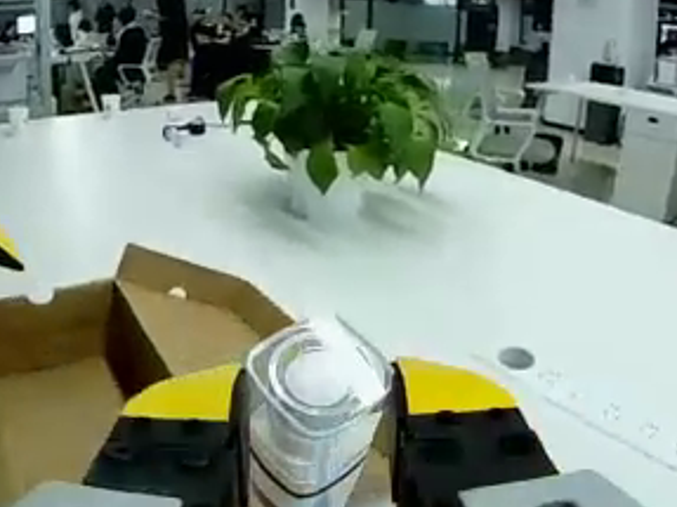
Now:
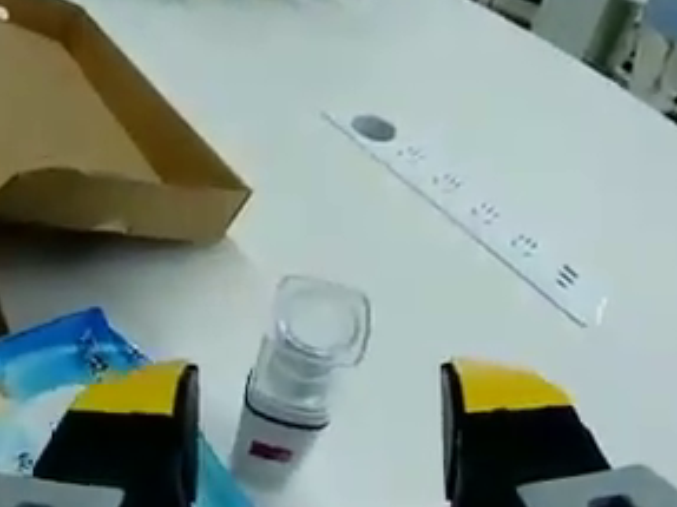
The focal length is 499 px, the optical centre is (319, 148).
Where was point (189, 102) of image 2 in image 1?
hidden
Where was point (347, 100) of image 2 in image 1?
[487, 334]
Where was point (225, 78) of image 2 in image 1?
[383, 332]
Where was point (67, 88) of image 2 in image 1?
hidden
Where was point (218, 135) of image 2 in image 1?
hidden
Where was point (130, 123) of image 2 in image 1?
hidden
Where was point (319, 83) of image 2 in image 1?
[461, 322]
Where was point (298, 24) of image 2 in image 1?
[428, 262]
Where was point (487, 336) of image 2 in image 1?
out of view
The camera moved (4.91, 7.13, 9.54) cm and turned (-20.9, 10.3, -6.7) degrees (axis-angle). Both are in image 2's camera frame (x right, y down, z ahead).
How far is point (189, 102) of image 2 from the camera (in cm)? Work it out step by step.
Same point in image 1: hidden, so can't triangulate
Depth by eye ≈ 42.2 cm
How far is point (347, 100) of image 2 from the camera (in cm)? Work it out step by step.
Same point in image 1: (487, 334)
Lens distortion: too large to triangulate
Depth by eye ≈ 48.3 cm
